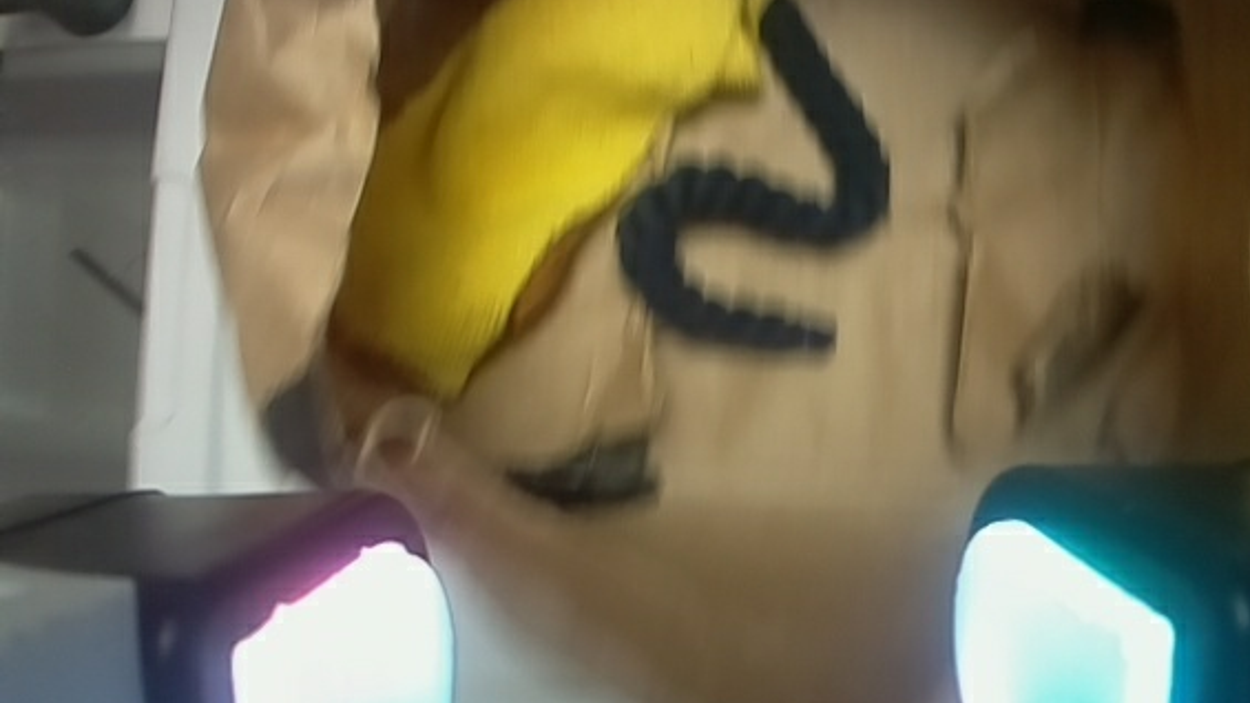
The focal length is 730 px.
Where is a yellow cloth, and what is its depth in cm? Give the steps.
Position in the image: (554, 96)
Edges: (460, 44), (619, 198)
Size in pixels = √((619 - 460)² + (198 - 44)²) = 221 px
True size ≈ 6.9 cm
Depth = focal length × true size / size in pixels = 730 × 6.9 / 221 = 22.8 cm
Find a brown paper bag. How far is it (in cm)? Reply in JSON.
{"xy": [1240, 180], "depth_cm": 15.8}
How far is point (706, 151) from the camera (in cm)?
24.2
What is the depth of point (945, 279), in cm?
24.2
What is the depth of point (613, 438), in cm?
23.1
